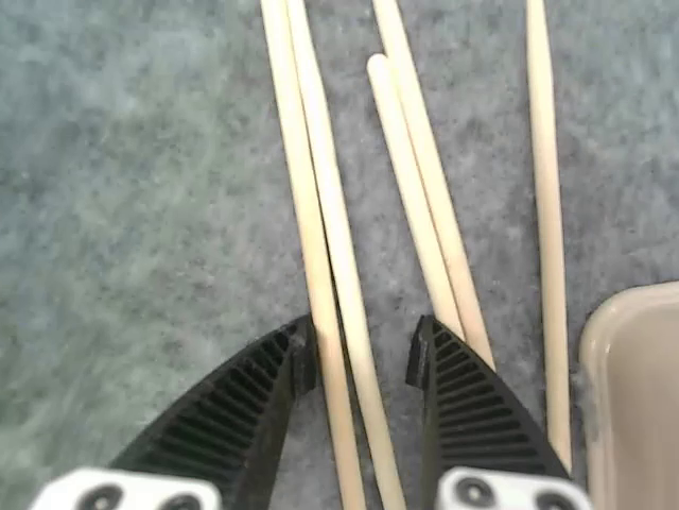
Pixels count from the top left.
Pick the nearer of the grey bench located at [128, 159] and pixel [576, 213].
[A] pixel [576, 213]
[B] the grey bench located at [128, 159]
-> B
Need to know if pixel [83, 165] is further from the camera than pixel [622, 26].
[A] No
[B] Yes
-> A
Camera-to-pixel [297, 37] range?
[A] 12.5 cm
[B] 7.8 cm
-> A
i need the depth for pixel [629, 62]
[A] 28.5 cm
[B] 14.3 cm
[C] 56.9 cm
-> B
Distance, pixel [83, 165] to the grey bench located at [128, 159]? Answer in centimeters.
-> 1.1 cm
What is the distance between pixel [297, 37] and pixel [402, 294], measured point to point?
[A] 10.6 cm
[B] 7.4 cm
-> B
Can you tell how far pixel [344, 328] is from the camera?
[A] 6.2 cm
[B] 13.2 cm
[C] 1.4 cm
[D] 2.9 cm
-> B
